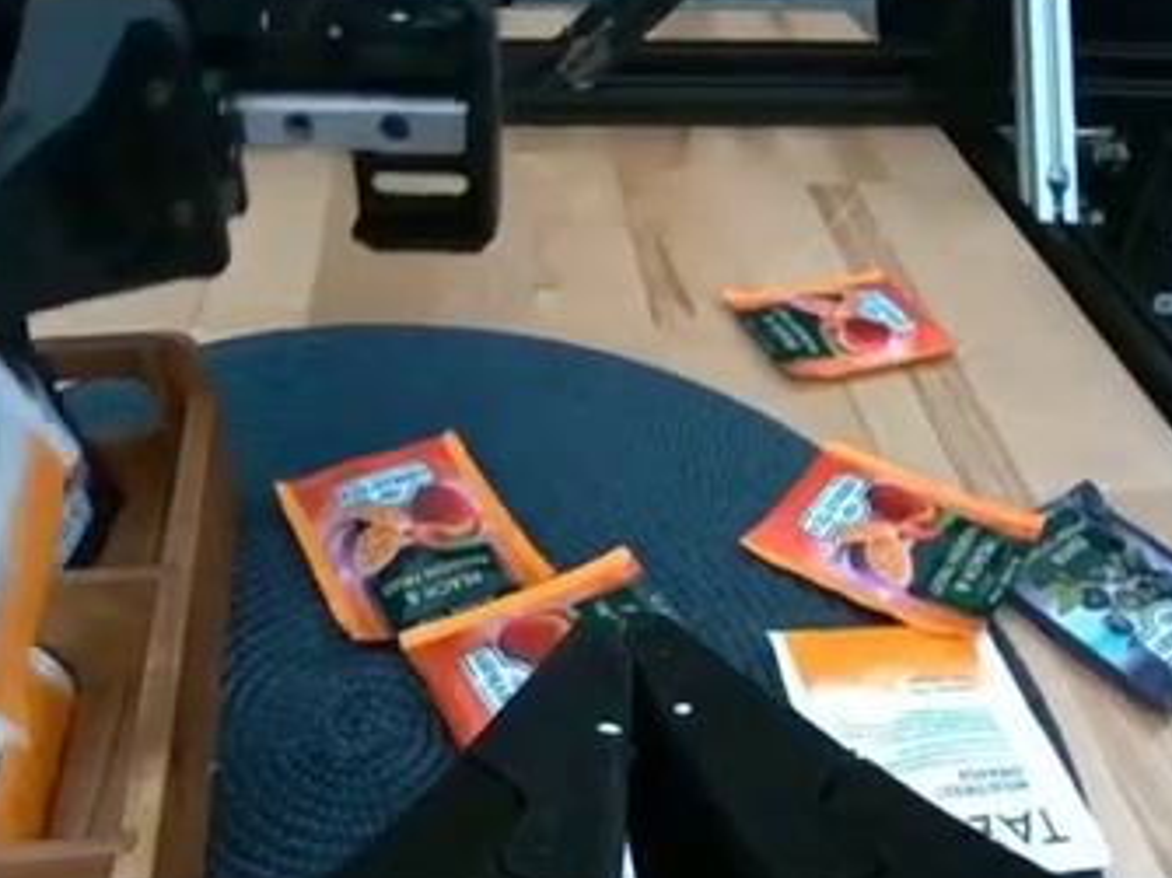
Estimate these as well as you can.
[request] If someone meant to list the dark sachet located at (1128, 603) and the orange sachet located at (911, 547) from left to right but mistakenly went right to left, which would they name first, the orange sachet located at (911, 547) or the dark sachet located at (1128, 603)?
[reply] the dark sachet
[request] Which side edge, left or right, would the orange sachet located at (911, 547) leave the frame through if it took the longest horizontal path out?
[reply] left
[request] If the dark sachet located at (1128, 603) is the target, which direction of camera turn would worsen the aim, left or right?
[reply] left
